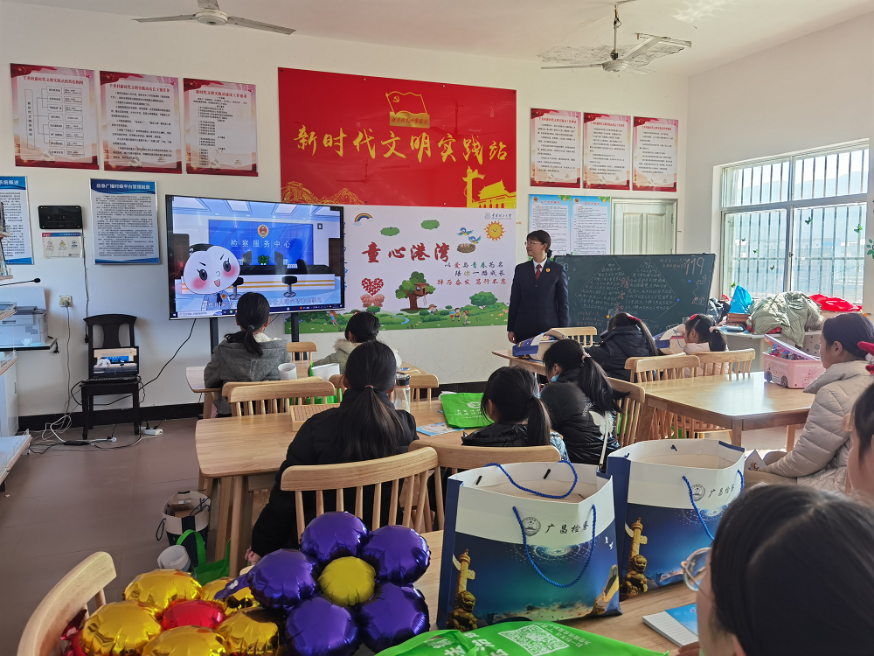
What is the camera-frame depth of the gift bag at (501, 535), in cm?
85.3
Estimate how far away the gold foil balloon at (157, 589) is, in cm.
78.9
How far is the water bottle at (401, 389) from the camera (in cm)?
219.9
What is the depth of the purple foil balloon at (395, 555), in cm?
81.7
